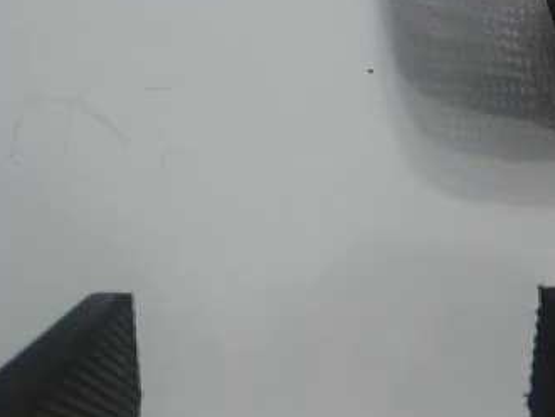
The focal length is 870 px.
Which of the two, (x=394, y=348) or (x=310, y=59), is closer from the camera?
(x=394, y=348)

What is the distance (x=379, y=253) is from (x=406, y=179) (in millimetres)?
45

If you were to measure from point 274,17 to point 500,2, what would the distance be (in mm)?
134

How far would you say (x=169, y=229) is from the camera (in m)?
0.410

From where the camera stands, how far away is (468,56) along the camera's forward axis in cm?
47.4

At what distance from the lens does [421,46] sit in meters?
0.478

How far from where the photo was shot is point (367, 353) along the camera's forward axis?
0.377m

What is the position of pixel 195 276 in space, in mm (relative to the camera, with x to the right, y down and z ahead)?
(-36, 30, 396)

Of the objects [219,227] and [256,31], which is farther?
[256,31]

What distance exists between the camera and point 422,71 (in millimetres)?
467

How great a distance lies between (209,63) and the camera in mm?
469

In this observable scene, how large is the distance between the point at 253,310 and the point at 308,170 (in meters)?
0.080

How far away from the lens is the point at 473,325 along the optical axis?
1.258ft

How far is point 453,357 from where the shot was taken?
1.232 ft

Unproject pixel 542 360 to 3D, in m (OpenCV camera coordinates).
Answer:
(0.037, 0.021, 0.119)

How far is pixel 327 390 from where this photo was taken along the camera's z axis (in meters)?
0.368

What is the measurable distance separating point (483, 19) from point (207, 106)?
0.170 metres

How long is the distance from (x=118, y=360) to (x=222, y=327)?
0.893 feet

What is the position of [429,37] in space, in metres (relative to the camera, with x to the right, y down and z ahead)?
(0.086, -0.097, 0.482)

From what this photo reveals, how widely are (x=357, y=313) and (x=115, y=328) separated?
0.934ft

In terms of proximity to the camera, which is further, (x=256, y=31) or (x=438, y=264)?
(x=256, y=31)
